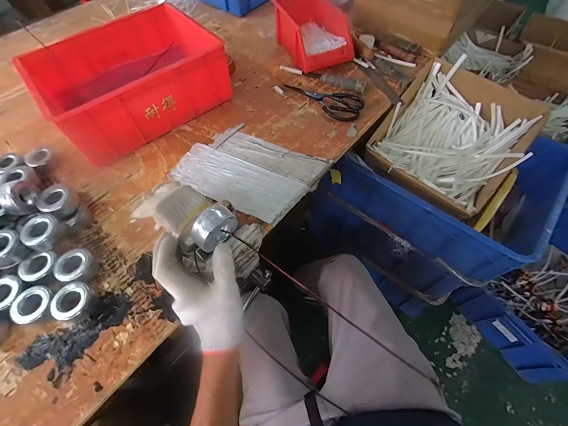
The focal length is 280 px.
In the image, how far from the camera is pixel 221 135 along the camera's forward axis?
71.1 cm

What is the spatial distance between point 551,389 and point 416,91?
1.23m

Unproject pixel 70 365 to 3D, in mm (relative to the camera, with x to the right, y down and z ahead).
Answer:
(-340, 243, 451)

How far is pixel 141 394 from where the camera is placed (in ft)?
3.00

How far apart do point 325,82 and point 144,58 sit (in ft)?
1.74

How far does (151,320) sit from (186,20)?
2.642 ft

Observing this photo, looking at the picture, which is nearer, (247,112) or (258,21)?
(247,112)

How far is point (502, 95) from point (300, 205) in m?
0.87

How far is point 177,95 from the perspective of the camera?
2.230ft

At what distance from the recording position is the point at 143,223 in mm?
585

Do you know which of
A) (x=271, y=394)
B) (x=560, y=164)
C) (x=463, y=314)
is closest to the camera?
(x=271, y=394)

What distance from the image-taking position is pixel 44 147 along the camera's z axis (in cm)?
67.8

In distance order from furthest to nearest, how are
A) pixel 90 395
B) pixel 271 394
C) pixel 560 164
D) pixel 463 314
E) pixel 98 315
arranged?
1. pixel 463 314
2. pixel 560 164
3. pixel 271 394
4. pixel 98 315
5. pixel 90 395

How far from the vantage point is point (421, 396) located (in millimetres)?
512

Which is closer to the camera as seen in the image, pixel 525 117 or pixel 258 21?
pixel 525 117

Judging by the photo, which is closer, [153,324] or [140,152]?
[153,324]

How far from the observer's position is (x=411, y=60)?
83.0 centimetres

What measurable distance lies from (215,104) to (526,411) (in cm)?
151.8

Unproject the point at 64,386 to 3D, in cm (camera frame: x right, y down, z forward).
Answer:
(-34.0, 26.8, 43.8)

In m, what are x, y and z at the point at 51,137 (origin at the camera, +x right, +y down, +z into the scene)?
(-0.604, -0.195, 0.733)

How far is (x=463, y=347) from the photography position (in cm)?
117.2

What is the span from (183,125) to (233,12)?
23.08 inches

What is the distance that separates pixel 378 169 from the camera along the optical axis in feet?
2.61
